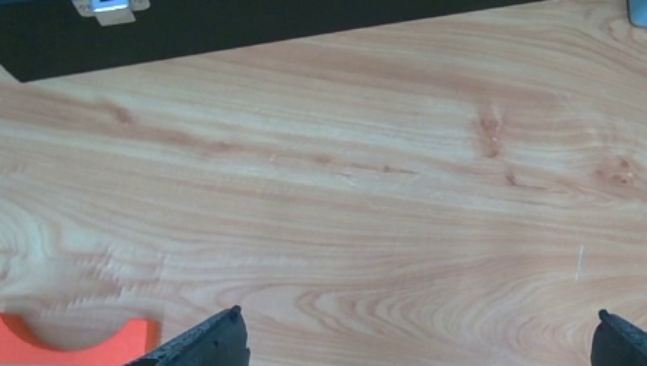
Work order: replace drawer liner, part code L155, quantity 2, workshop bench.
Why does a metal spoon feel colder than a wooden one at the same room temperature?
Metal conducts heat away from your hand faster than wood does.

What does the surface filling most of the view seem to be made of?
It seems to be made of wood or a wood-effect laminate.

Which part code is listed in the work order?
L155

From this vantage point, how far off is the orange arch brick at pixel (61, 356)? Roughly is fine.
approx. 0.31 m

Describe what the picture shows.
A camera looks down on a pale wood-grain surface with a red-orange piece with a curved cutout at the lower left, a black object with a metal latch-like fitting along the top, and dark gripper tips at the bottom.

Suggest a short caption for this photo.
Wood-grain tabletop between gripper fingers

